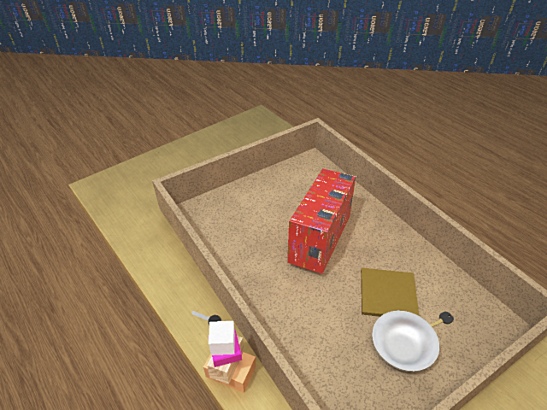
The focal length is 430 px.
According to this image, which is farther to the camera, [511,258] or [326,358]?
[511,258]

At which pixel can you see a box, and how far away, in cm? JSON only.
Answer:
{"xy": [320, 220], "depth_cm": 69.6}

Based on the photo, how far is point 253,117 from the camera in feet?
3.693

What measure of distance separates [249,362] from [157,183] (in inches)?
15.27

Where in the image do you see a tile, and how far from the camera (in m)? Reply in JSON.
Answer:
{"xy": [387, 292], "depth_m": 0.720}

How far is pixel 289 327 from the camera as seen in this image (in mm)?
683

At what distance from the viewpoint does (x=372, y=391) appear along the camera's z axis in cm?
61.0

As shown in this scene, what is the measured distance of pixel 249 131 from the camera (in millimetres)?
1078

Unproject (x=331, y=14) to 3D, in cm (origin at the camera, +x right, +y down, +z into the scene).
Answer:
(35.4, -116.6, 264.8)

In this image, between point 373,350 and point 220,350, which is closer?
point 220,350

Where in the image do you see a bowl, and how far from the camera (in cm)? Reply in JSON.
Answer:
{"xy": [405, 341], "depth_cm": 66.1}

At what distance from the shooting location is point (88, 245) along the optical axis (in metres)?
1.754

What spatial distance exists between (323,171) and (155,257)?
13.74 inches

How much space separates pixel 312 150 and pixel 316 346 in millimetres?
496

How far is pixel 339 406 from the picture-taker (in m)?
0.596

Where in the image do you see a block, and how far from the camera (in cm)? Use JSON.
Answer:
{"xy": [221, 337], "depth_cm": 54.5}

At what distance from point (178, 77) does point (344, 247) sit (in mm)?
2293

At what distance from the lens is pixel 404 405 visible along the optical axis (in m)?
0.596

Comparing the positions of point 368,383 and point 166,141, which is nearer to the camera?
point 368,383

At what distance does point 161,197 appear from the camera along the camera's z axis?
81.9 cm

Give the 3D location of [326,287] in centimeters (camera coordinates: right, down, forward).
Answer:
(9.0, 14.1, 73.8)
